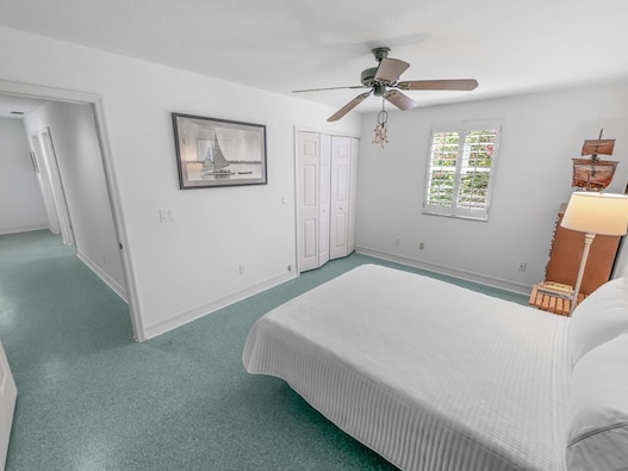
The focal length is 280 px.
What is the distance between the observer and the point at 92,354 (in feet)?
8.19

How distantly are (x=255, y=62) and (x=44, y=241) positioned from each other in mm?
5949

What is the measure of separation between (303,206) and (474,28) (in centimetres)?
272

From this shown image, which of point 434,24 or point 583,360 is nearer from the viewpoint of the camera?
point 583,360

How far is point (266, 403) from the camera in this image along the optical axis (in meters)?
1.94

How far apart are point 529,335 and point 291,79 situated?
9.09ft

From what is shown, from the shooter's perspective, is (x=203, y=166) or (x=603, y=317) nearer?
(x=603, y=317)

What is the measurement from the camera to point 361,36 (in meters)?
1.74

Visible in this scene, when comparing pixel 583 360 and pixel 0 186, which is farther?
pixel 0 186

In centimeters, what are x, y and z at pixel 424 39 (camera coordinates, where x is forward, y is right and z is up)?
(177, 71, 125)

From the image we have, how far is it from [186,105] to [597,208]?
3309mm

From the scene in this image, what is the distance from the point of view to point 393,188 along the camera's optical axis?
4.35 metres

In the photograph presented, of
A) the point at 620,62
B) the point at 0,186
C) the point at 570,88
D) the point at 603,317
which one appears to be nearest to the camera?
the point at 603,317

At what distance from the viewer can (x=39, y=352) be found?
2.54 m

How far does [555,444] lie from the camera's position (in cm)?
101

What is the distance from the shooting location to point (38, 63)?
190 centimetres

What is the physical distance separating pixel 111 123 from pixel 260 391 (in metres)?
2.28

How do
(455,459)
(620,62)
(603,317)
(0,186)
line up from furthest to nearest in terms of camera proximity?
1. (0,186)
2. (620,62)
3. (603,317)
4. (455,459)

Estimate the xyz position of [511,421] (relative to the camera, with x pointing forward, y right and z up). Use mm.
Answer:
(1103, 801, -748)

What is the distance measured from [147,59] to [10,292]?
340cm

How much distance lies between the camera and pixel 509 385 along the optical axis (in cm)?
128

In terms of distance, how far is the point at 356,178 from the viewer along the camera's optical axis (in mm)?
4713

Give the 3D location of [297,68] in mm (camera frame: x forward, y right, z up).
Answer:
(2365, -127, 1386)
